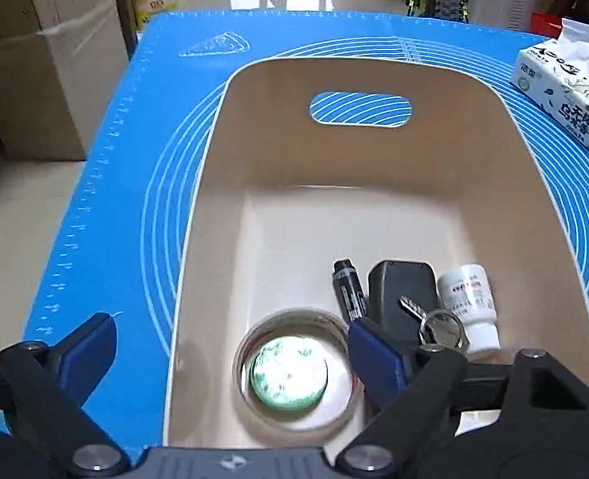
Tell me the distance from the viewpoint to the spot at pixel x=495, y=60. Say it as you would aloud.
=> Fifty-four centimetres
Estimate depth: the black marker at x=349, y=294. Say it as you would aloud.
=> Thirty-two centimetres
Depth of the key at x=435, y=325 from the viewer? Say it as you would aloud.
=> Twenty-eight centimetres
Check whether the distance from the camera to the white bottle at x=469, y=297 exceeds 10 centimetres.
=> Yep
Next: the green tin at x=287, y=375 or the blue mat at x=135, y=155, which is closer to the camera?
=> The green tin
What's the range from the camera to the tape roll at x=296, y=322? Say it as you would aloud.
=> Thirty centimetres
